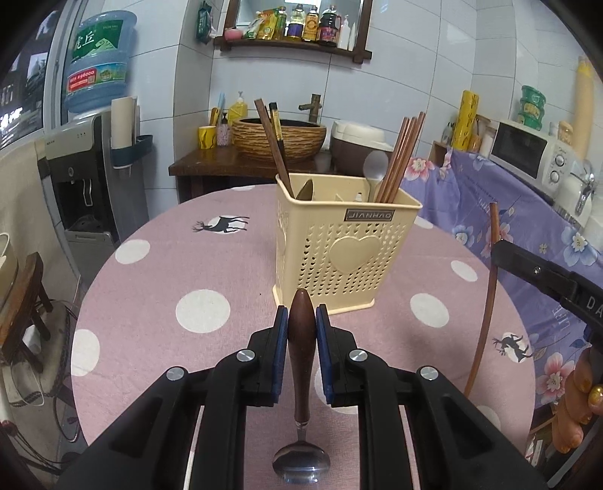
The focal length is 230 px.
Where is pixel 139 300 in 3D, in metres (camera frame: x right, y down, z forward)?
(-0.218, 0.064, 0.248)

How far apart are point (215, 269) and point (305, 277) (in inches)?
6.23

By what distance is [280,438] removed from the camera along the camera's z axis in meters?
0.155

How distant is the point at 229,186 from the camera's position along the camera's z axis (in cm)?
87.9

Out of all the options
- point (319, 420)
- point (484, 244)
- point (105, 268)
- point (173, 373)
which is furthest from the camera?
point (484, 244)

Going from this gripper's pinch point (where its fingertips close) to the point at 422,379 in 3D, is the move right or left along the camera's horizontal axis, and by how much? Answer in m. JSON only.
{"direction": "right", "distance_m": 0.040}

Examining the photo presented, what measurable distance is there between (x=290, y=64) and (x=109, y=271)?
45.14 inches

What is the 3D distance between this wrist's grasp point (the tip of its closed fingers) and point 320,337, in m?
0.038

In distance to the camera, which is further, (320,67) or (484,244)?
(320,67)

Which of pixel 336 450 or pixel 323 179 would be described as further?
pixel 323 179

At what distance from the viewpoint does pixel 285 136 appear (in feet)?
2.332

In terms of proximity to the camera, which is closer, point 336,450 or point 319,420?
point 336,450

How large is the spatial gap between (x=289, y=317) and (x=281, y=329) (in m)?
0.016

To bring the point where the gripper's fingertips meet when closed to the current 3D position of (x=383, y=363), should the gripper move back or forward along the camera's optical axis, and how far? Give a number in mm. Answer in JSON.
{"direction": "back", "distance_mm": 59}

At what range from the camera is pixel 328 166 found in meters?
0.840

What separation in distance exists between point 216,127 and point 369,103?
78.1cm

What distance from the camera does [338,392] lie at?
0.064 m

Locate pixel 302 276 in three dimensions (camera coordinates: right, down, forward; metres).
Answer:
(0.000, 0.023, 0.228)

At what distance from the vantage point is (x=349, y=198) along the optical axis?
0.260 m

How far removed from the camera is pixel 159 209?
862 mm

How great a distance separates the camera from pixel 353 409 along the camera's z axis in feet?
0.607

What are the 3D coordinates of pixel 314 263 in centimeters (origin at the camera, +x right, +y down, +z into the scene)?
(1.2, 1.0, 22.1)

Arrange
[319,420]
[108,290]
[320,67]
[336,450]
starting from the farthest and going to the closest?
[320,67], [108,290], [319,420], [336,450]

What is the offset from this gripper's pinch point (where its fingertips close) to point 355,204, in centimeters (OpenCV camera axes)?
(4.5, -7.5, 5.6)

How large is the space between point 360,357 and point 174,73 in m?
0.949

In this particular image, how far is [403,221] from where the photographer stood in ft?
0.710

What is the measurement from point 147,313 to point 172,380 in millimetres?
234
